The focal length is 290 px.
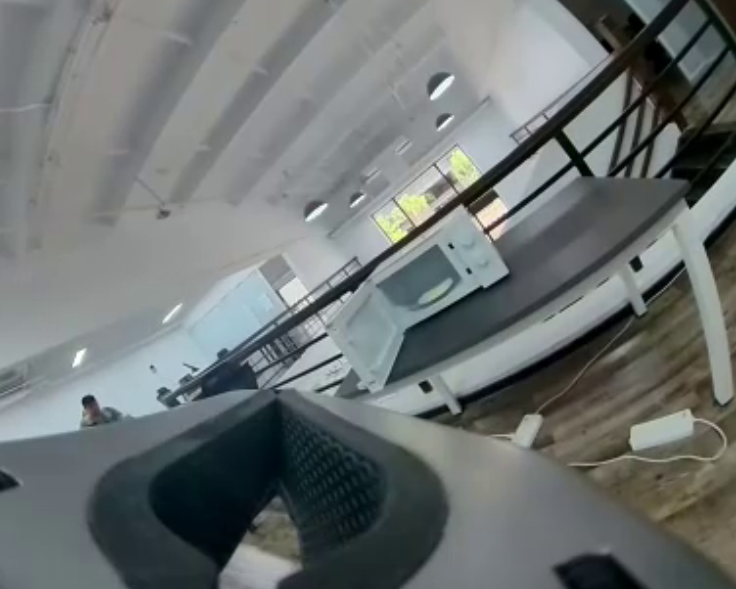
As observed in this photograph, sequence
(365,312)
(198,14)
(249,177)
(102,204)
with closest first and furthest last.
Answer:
(365,312) → (198,14) → (102,204) → (249,177)

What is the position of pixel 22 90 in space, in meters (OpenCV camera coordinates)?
(-2.549, -1.543, 0.921)

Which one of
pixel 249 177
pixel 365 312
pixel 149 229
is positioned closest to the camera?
pixel 365 312

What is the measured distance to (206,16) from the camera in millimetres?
1901

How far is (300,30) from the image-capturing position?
3.04 m

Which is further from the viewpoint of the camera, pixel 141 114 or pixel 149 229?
pixel 149 229

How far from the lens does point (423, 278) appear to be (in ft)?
3.95

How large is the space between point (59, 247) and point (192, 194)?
2441 mm

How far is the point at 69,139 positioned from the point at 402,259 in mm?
3362

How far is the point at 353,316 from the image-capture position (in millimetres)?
982

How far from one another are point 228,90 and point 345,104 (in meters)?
2.72

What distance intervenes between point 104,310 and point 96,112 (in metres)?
2.69

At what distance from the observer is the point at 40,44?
783mm

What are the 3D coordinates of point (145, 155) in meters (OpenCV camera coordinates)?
(-2.694, -1.722, 2.728)

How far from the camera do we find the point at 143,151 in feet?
8.86

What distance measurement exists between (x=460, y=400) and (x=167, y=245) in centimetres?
480.5

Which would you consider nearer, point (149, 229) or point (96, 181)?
point (96, 181)

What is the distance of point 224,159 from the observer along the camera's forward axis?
4.28 metres

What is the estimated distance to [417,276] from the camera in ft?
3.94

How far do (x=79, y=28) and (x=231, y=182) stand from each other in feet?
14.18

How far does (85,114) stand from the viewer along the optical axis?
5.458ft

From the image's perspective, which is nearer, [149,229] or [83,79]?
[83,79]

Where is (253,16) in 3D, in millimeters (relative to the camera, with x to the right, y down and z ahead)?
(-1061, -3082, 2268)
